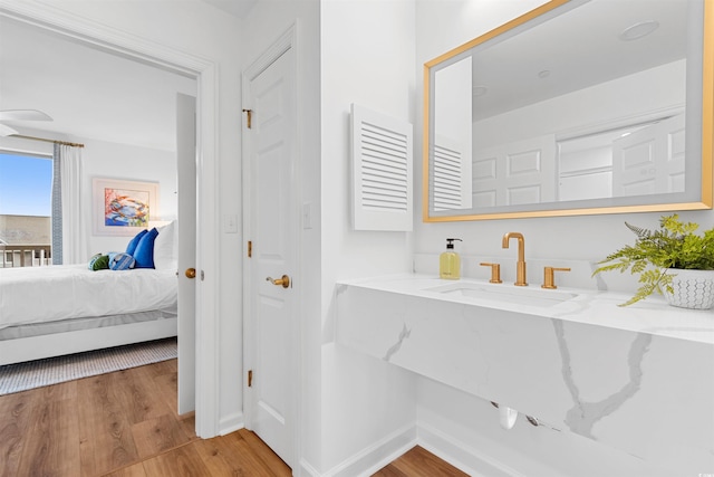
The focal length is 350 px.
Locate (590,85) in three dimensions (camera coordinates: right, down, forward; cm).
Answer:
(84, -55, 124)

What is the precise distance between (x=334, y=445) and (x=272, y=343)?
1.87ft

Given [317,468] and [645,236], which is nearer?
[645,236]

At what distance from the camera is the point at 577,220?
50.7 inches

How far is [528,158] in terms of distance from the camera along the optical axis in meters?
1.41

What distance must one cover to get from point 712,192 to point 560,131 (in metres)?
0.49

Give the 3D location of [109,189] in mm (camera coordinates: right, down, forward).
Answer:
(-3607, -717, 5059)

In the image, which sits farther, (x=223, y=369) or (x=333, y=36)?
(x=223, y=369)

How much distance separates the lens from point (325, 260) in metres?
1.42

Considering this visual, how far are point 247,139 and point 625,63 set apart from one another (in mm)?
1730

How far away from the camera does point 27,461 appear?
5.49 ft

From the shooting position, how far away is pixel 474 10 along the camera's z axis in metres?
1.58

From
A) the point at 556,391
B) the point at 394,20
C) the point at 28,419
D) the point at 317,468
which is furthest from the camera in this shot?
the point at 28,419

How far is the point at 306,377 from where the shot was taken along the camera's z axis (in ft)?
4.92

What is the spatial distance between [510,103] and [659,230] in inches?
28.6

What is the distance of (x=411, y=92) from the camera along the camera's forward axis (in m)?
1.82

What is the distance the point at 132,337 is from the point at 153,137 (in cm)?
292

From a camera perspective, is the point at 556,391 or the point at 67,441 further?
the point at 67,441

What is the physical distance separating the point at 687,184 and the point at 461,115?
89cm

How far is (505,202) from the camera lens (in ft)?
4.81

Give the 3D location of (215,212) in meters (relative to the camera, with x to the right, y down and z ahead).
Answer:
(-0.78, -0.14, 1.92)

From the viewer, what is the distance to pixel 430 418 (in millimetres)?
1740

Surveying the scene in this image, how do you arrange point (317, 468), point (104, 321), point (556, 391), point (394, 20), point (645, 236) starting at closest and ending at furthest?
point (556, 391) < point (645, 236) < point (317, 468) < point (394, 20) < point (104, 321)
